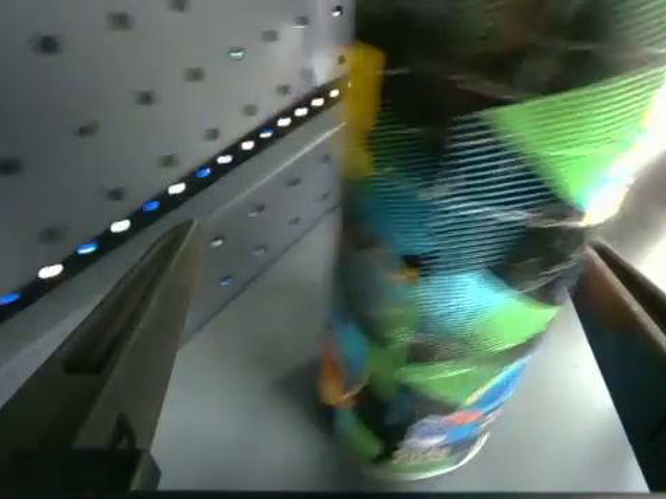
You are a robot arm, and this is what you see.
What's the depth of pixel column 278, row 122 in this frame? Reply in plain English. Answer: The camera is 231 millimetres from pixel column 278, row 122.
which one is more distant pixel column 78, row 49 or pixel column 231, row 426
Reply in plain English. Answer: Pixel column 231, row 426 is the farther one.
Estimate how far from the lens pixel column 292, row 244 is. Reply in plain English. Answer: It's 257 millimetres away.
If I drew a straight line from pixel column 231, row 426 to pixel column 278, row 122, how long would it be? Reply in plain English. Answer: About 144 millimetres apart.
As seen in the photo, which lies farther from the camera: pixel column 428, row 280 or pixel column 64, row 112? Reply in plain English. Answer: Pixel column 64, row 112 is farther.
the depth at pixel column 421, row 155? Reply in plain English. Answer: Maybe 76 millimetres.
